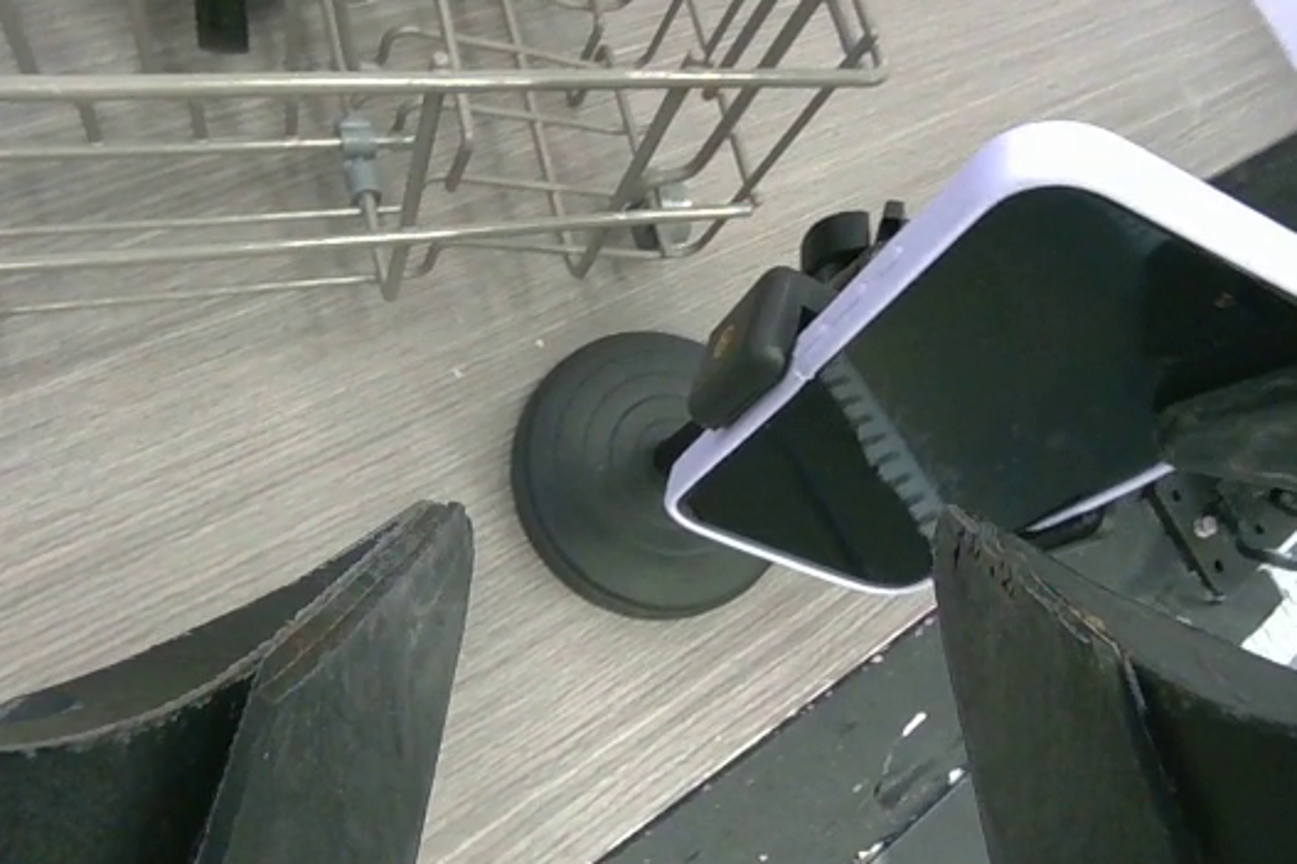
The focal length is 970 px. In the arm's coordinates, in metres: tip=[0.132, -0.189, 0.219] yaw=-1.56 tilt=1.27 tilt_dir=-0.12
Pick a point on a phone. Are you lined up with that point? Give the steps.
Phone: pixel (1079, 286)
Spot straight below the gripper: (464, 671)
Gap right in the picture ≈ 0.050 m
Gap up in the picture ≈ 0.036 m
Picture right, in the arm's axes = (cos(yaw), sin(yaw)) = (cos(-1.56), sin(-1.56)) = (0.011, -1.000)
Picture up, in the arm's axes = (-sin(yaw), cos(yaw)) = (1.000, 0.011)
Move = gap right × picture right + gap up × picture up = 0.050 × (0.011, -1.000) + 0.036 × (1.000, 0.011) = (0.037, -0.050) m
Target = tip + move = (0.132, -0.189) + (0.037, -0.050) = (0.169, -0.239) m
Distance to move = √(0.037² + (-0.050)²) = 0.062 m
Lined up (within 0.02 m)? 0.062 ≥ 0.02, so no
